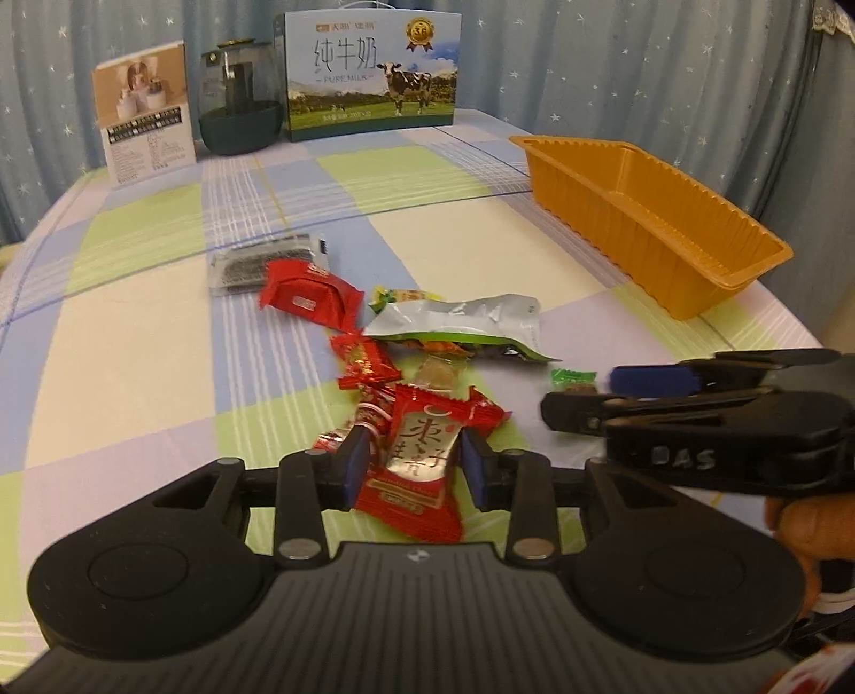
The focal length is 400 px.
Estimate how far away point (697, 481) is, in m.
0.094
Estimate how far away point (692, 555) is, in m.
0.049
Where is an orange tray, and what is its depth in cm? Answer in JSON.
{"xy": [654, 239], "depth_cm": 25.4}
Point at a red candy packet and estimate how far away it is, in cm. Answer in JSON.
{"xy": [298, 288], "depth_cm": 23.3}
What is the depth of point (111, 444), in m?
0.169
